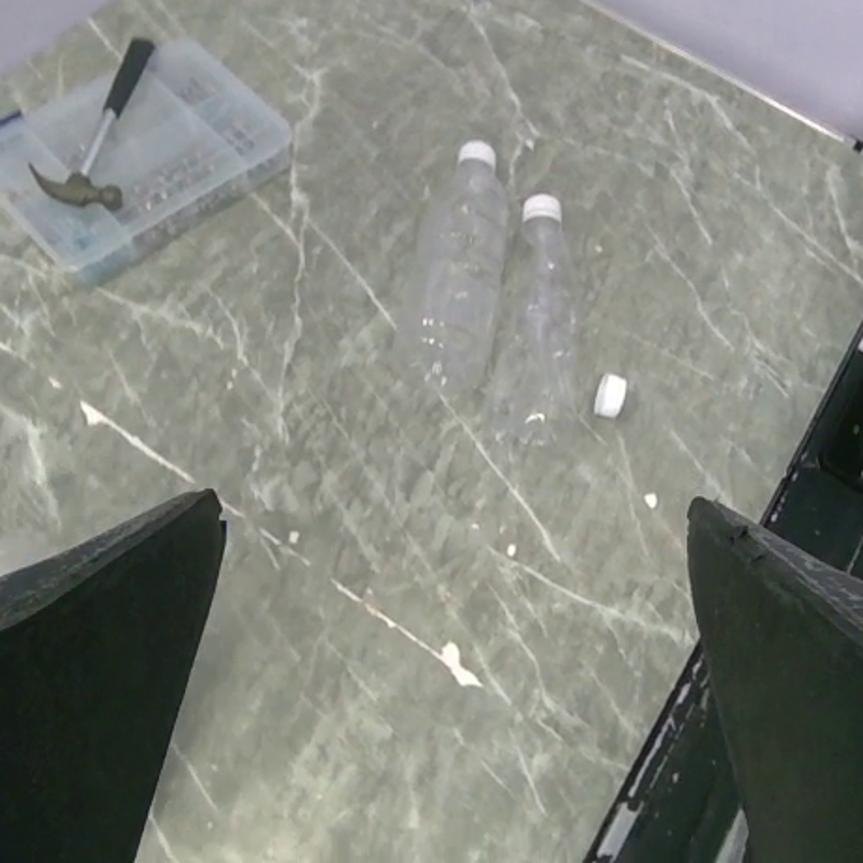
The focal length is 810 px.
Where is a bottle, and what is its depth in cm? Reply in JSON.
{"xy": [461, 244], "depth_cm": 58.0}
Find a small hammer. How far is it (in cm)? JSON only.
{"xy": [75, 190], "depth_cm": 55.4}
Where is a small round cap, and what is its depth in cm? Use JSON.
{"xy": [611, 386], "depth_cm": 57.4}
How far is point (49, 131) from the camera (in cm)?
59.3
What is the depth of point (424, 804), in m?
0.464
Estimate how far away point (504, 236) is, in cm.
60.5
